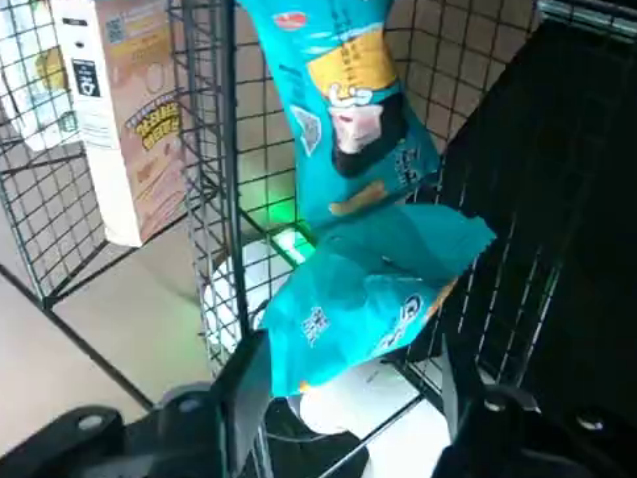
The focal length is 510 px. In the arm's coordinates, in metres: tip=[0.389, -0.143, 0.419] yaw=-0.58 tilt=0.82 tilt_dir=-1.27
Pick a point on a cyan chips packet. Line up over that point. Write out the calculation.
Cyan chips packet: pixel (366, 290)
Going straight down, the gripper lands at: (131, 106)
Error right in the picture ≈ 0.011 m
Error up in the picture ≈ 0.011 m (measured parallel to the ground, though from here the point appears below the landing spot)
Picture right, in the arm's axes = (cos(yaw), sin(yaw)) = (cos(-0.58), sin(-0.58)) = (0.836, -0.548)
Picture up, in the arm's axes = (-sin(yaw), cos(yaw)) = (0.548, 0.836)
Move = error right · picture right + error up · picture up = 0.011 · (0.836, -0.548) + 0.011 · (0.548, 0.836) = (0.015, 0.003) m
Target = tip + move = (0.389, -0.143) + (0.015, 0.003) = (0.404, -0.140) m
Distance to move = √(0.015² + 0.003²) = 0.015 m
Lined up already (within 0.02 m)? 0.015 < 0.02, so yes
